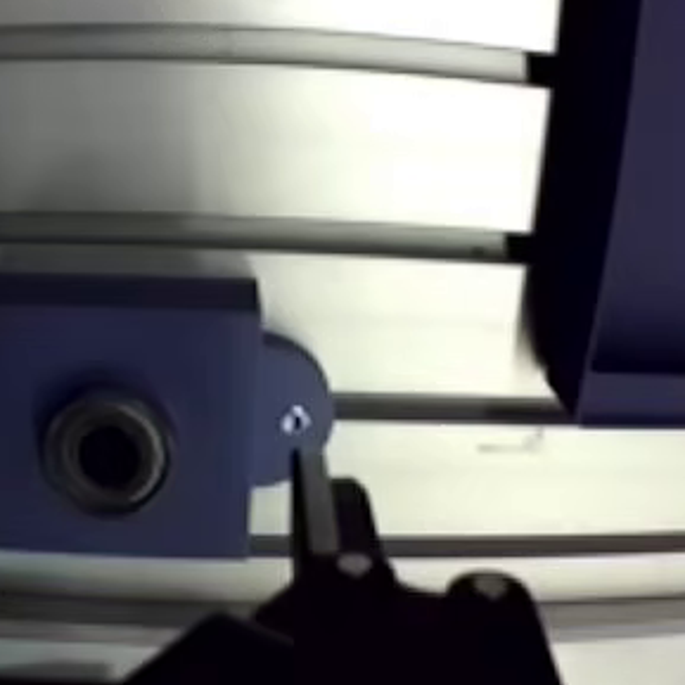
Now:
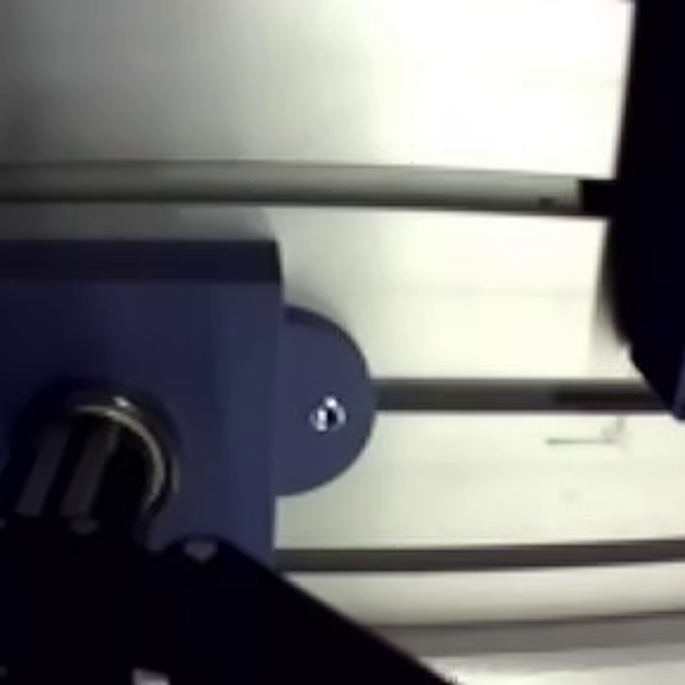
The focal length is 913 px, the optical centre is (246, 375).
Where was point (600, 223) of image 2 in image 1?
[522, 269]
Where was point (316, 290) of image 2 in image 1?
[288, 320]
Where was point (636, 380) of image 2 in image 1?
[551, 397]
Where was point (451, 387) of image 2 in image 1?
[398, 402]
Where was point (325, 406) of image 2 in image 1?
[293, 414]
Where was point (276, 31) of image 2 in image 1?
[261, 113]
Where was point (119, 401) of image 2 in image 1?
[131, 404]
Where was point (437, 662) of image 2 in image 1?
hidden
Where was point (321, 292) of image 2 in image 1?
[291, 322]
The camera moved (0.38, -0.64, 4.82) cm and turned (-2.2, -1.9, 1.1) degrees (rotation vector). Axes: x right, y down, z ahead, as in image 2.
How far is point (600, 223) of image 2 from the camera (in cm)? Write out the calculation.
Match in image 1: (522, 269)
Lens distortion: too large to triangulate
Depth: about 19.1 cm
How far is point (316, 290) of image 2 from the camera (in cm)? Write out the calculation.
Match in image 1: (288, 320)
Lens distortion: small
Without the rotation = (288, 320) rotated by (2.2, 1.9, -1.1) degrees = (317, 283)
Parallax in y = 283 - 290 = -7 px, too small to triangulate
Depth: about 19.9 cm
